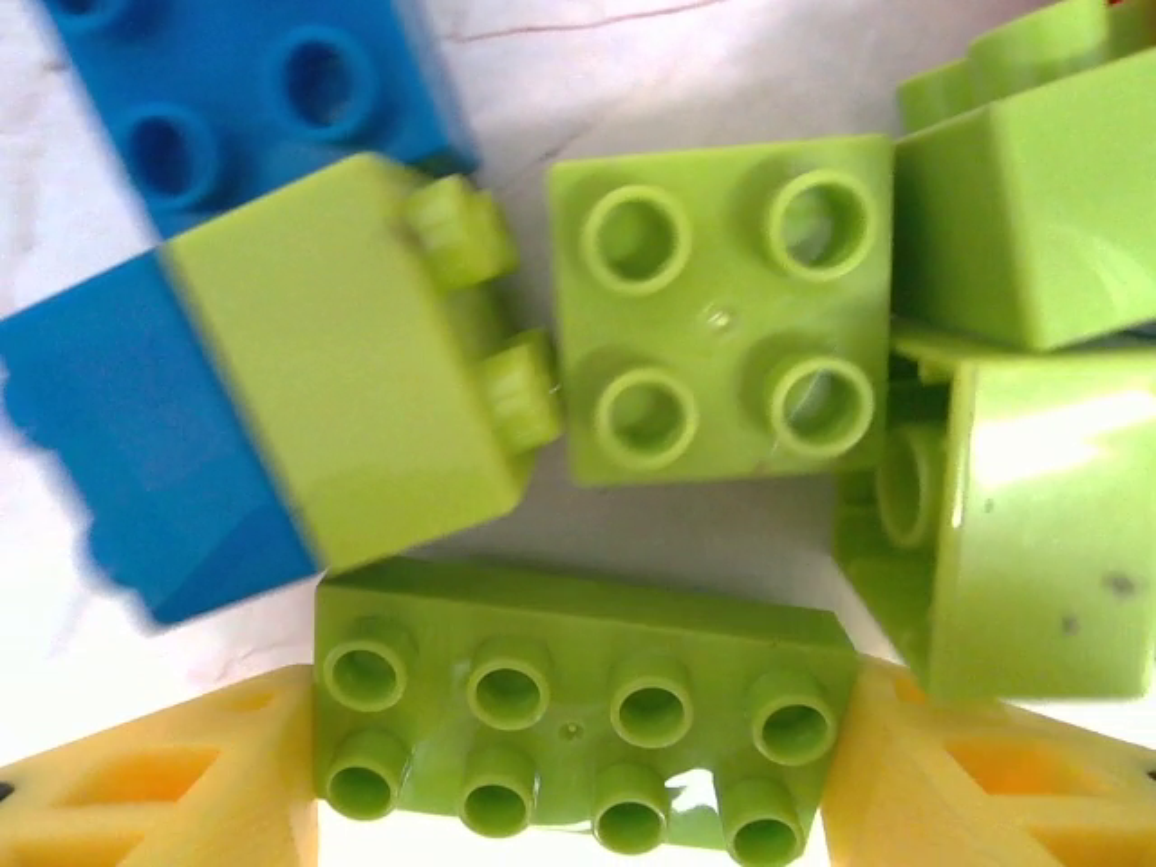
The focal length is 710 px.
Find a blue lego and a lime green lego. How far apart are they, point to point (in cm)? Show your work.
Blue lego: at (111, 387), depth ≈ 6.0 cm
Lime green lego: at (503, 699), depth ≈ 8.4 cm
Offset in the image plane ≈ 4.7 cm
Depth offset = 8.4 - 6.0 = 2.4 cm
Distance = √(offset in the image plane² + depth offset²) = √(4.7² + 2.4²) = 5.3 cm
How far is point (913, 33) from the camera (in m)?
0.077
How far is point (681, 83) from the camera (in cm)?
8.0
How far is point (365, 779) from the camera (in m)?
0.087
